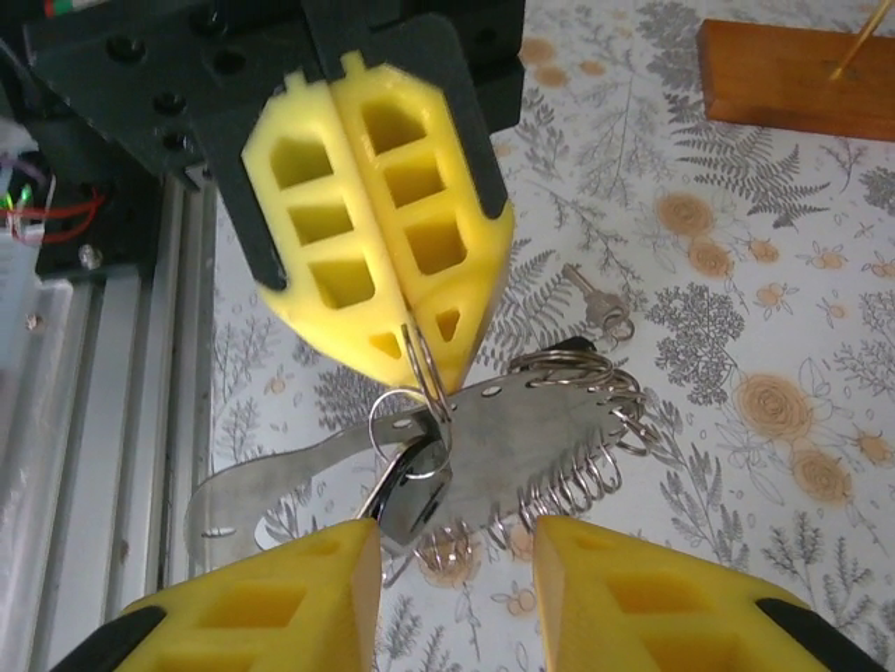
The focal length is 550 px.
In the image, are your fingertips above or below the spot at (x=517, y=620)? Above
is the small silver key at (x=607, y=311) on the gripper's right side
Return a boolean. True
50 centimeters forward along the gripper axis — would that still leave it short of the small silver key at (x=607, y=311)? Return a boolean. False
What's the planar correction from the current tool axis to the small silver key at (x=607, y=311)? 9.7 centimeters right, 5.7 centimeters down
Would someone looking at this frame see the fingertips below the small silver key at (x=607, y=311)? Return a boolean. True
